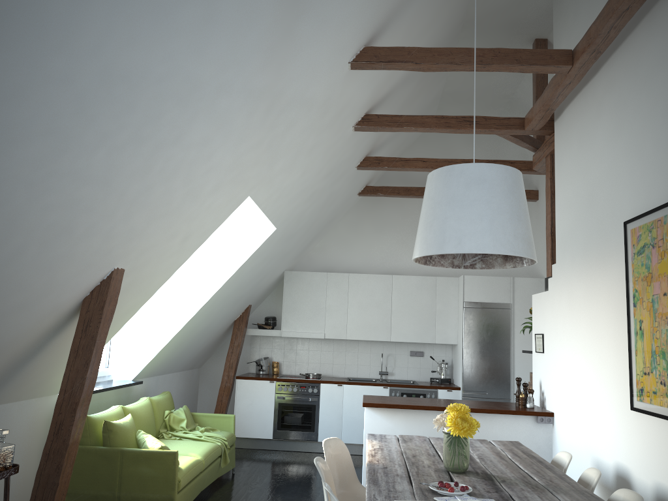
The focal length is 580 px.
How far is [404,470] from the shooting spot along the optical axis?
3.19 m

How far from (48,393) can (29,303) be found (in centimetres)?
152

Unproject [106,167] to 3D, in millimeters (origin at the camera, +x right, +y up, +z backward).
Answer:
(-1096, 398, -2789)

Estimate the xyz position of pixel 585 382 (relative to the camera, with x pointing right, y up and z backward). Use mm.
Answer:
(1905, -1001, -4383)

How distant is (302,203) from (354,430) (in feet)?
10.2

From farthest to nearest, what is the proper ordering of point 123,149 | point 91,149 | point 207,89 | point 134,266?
point 134,266, point 207,89, point 123,149, point 91,149

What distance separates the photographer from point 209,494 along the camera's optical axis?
5350 millimetres

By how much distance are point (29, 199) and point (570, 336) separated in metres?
4.06

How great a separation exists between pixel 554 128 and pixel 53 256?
4.37m

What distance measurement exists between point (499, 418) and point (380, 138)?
3.41 meters

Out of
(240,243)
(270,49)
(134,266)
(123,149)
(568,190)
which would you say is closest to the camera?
(123,149)

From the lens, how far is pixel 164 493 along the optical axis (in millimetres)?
4210

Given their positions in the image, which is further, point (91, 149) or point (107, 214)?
point (107, 214)

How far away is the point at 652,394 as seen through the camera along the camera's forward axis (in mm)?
3301

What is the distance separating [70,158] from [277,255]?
456cm

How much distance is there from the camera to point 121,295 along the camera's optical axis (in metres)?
4.08

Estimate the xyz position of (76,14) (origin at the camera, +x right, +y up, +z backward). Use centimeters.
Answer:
(-88, 81, -197)

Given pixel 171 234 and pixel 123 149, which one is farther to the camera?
pixel 171 234

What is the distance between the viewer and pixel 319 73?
3.99 metres

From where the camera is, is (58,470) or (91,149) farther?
(58,470)

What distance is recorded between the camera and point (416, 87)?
21.0 feet

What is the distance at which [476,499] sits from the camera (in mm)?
2596

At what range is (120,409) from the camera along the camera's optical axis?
16.1 ft
